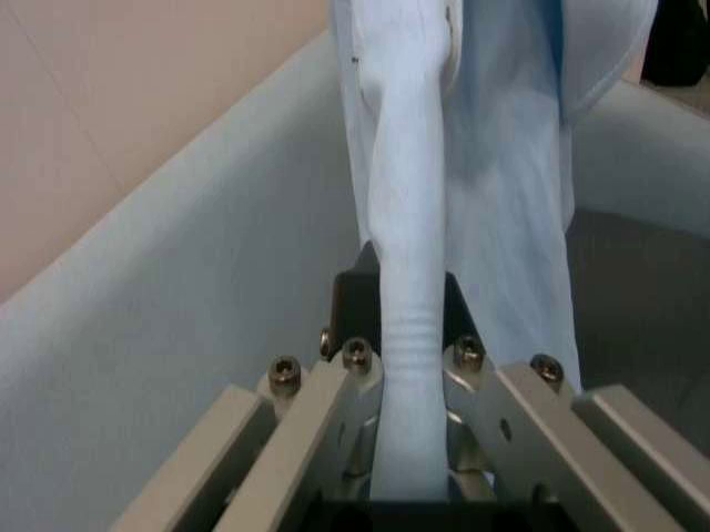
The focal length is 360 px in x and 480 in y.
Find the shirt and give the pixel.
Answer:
[408,299]

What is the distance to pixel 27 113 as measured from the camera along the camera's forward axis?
0.432 metres

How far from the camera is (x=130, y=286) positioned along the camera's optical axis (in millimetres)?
458

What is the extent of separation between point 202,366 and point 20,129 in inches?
12.29

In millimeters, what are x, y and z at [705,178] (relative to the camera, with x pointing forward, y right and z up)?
(565, 562, 106)

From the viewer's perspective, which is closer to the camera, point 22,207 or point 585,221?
point 22,207

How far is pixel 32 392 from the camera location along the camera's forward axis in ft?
1.309

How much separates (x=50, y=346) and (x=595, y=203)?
867 millimetres

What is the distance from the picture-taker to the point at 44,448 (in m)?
0.410

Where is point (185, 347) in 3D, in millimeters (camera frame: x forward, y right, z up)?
(515, -236, -85)

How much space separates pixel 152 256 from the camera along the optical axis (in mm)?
477

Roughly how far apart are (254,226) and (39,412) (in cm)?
31.2

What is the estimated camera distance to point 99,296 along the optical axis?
43.6 centimetres

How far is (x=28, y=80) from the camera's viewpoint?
1.405ft

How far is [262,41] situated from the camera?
65.2 centimetres

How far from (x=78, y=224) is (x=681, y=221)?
94.5cm

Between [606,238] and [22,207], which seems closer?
[22,207]
